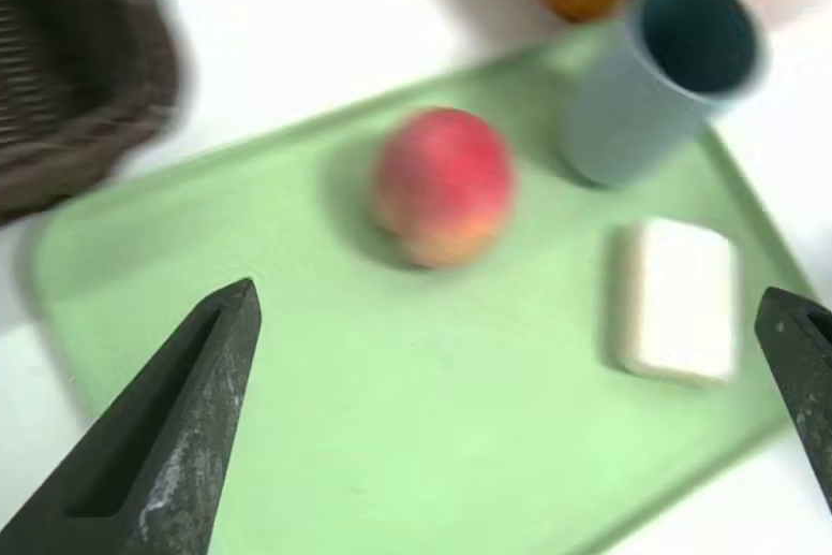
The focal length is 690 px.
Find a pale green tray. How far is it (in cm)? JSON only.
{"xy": [456, 450], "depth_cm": 34.8}
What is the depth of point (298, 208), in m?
0.361
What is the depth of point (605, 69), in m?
0.340
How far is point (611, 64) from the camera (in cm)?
33.2
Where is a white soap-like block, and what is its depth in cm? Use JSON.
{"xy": [680, 297], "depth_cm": 37.4}
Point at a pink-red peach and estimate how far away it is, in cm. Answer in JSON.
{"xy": [446, 176], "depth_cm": 30.7}
